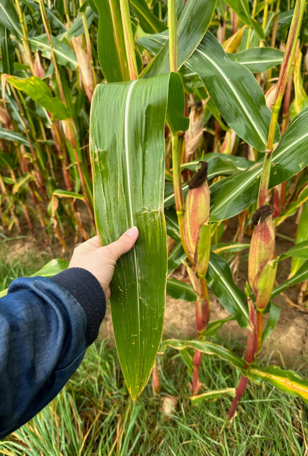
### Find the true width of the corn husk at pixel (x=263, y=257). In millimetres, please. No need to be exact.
49

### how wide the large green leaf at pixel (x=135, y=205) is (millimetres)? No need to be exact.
98

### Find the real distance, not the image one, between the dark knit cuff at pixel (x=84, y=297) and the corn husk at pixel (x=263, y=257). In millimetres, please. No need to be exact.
330

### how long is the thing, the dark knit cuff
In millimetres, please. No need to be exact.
107

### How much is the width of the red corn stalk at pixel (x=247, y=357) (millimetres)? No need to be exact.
18

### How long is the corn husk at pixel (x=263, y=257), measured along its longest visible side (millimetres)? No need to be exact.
191

